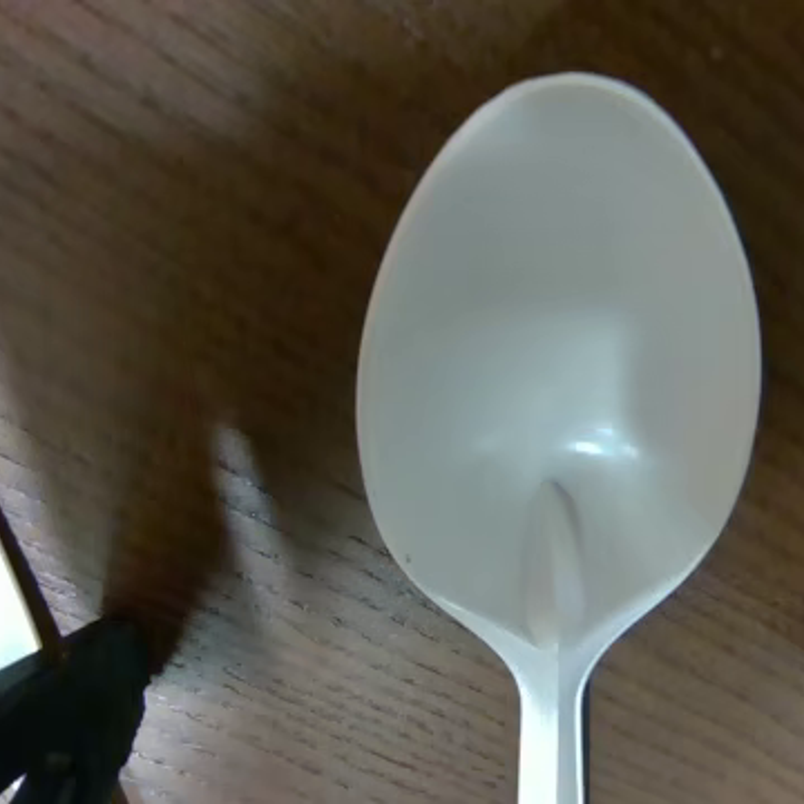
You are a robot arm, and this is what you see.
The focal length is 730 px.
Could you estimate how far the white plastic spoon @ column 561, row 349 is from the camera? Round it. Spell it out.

Seven centimetres.

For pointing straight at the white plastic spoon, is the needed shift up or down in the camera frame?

Up.

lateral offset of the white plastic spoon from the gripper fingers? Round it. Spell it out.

Right: one centimetre.

